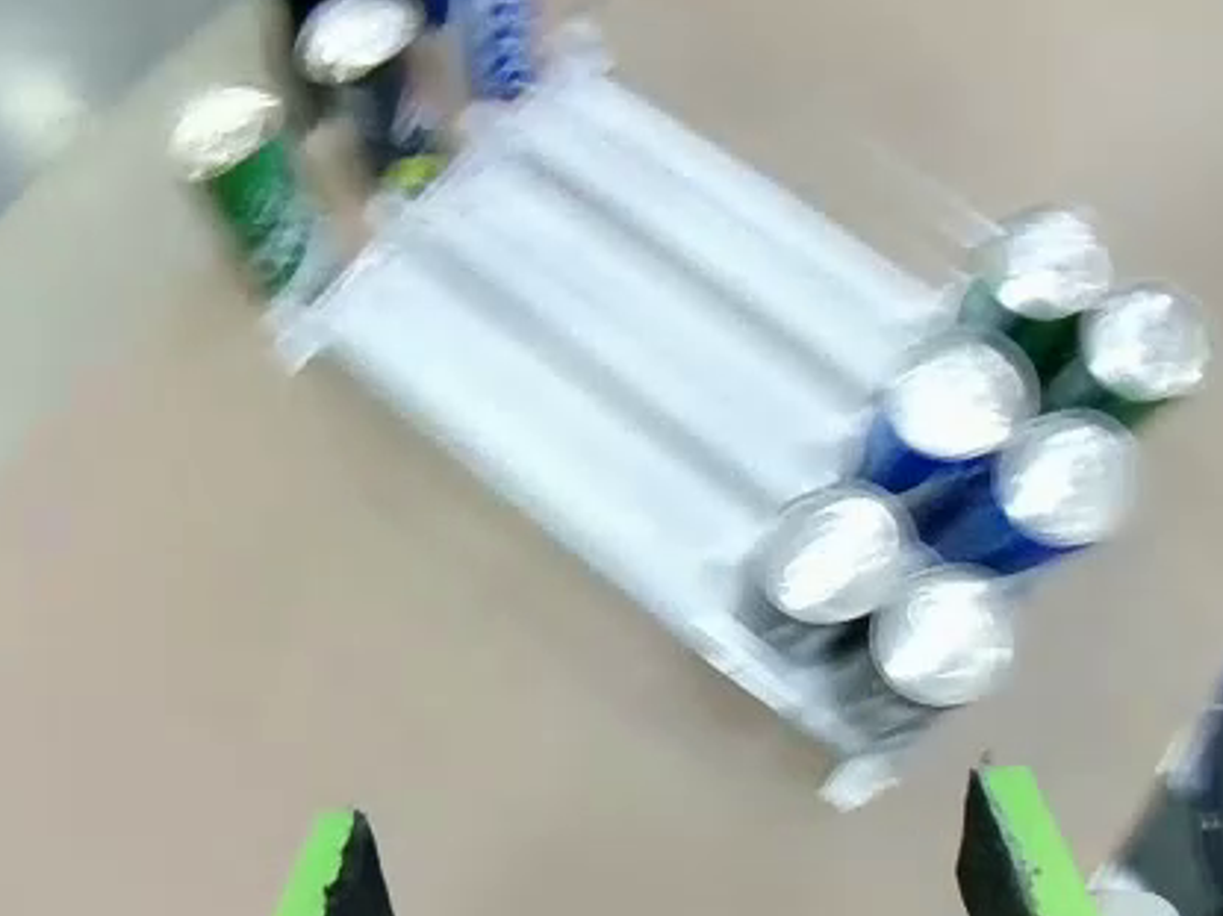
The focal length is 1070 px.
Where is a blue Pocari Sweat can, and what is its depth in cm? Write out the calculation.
Position in the image: (959, 396)
Endpoints: (895, 491), (1001, 338)
Span in the image = sqrt((1001 - 895)**2 + (491 - 338)**2) = 186 px
Physical span ~ 7.3 cm
Distance = focal length * physical span / span in the image = 1070 * 7.3 / 186 = 42.0 cm
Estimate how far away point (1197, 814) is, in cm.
59.7
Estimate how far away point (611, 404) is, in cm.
53.2
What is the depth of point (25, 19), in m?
1.794
